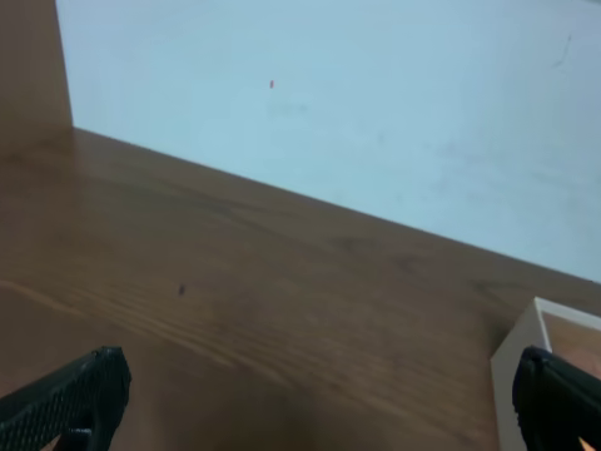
In terms of depth, which comes first from the camera: the container at <515, 336> or the spot at <522, 21>?
A) the spot at <522, 21> B) the container at <515, 336>
Answer:
B
In terms of depth, which comes first from the camera: the spot at <46, 400> or the spot at <575, 224>?
A) the spot at <575, 224> B) the spot at <46, 400>
Answer:
B
In terms of depth, which comes first from the camera: the spot at <432, 365> or the spot at <507, 129>?
A) the spot at <507, 129> B) the spot at <432, 365>
Answer:
B
In terms of depth, which comes first from the camera: the spot at <582, 322> or the spot at <410, 242>?
A) the spot at <410, 242> B) the spot at <582, 322>
Answer:
B
The spot at <582, 322> and the container at <515, 336>: distance?
A) 6.3 centimetres B) 9.6 centimetres C) 21.7 centimetres D) 14.4 centimetres
Answer:
A
Taking depth into account, what's the distance between the spot at <575, 224> and the spot at <507, 129>?
A) 18.6 centimetres B) 8.6 centimetres
Answer:
A
